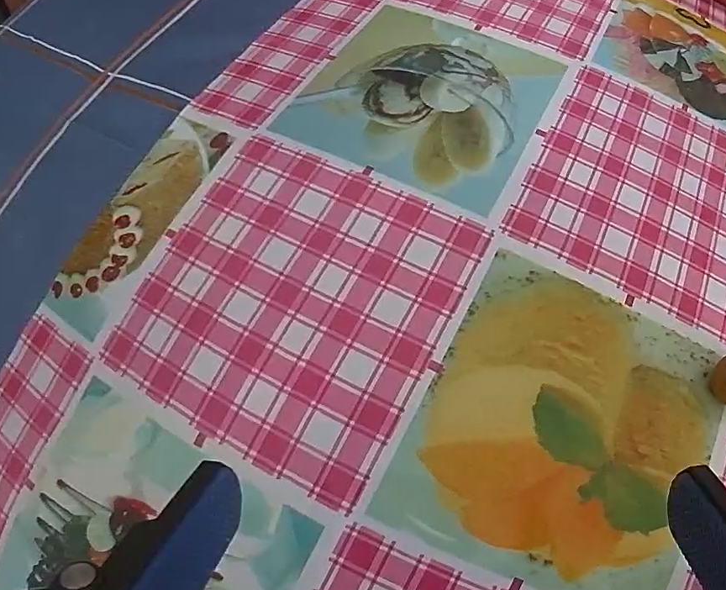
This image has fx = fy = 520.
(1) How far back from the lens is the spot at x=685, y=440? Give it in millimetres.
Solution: 161 mm.
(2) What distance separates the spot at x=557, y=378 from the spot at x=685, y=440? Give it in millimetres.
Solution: 57 mm.
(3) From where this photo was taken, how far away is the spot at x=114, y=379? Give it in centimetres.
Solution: 18.9 cm.
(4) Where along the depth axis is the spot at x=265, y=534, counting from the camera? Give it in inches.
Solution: 6.4 in.
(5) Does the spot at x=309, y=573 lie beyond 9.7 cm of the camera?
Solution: Yes.
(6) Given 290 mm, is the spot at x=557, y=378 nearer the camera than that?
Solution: Yes.
